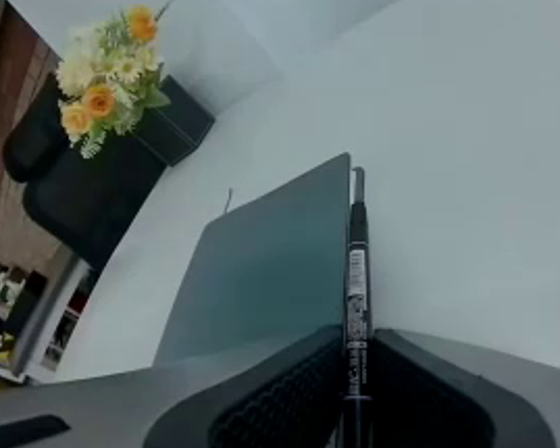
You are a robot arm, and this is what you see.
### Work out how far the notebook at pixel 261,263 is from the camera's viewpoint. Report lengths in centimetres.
17.7 cm

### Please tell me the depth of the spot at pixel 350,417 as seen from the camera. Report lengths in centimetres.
10.2 cm

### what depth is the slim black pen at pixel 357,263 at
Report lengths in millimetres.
135 mm

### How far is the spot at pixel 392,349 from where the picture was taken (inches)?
3.7 in

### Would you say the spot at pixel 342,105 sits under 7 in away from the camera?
no

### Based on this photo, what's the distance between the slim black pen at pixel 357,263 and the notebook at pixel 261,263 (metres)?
0.061 m

